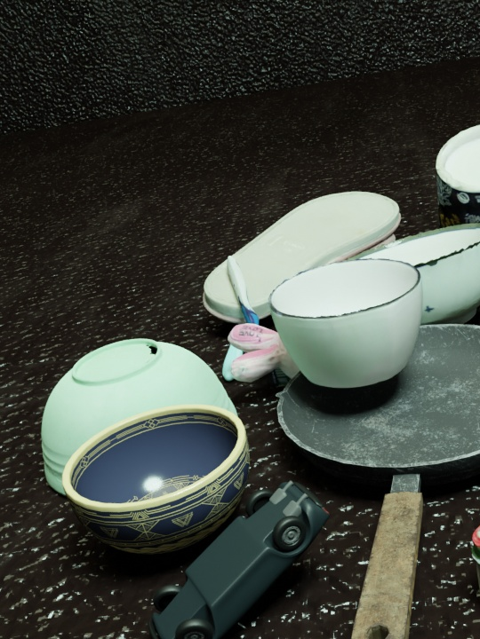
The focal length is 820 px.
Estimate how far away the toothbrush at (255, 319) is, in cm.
74.7
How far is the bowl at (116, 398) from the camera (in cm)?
61.9
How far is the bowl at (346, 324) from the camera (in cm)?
61.1
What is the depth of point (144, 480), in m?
0.48
